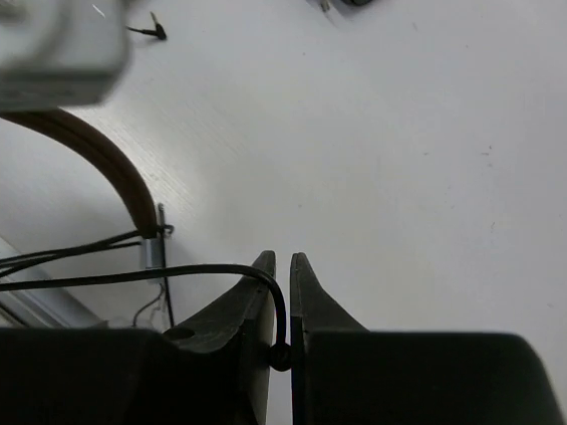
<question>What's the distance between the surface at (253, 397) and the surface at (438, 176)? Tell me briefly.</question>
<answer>I get 16.4 inches.</answer>
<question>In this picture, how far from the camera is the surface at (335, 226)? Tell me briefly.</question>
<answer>Depth: 15.8 inches.</answer>
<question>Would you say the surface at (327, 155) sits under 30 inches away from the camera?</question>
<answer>yes</answer>
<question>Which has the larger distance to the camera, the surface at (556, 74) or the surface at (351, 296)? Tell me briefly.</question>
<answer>The more distant is the surface at (556, 74).</answer>
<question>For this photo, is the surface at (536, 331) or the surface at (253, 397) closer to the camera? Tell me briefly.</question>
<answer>The surface at (253, 397) is the nearer one.</answer>
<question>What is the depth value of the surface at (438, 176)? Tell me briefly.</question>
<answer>I'd say 17.2 inches.</answer>
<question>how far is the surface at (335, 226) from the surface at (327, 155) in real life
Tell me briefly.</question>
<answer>2.9 inches</answer>
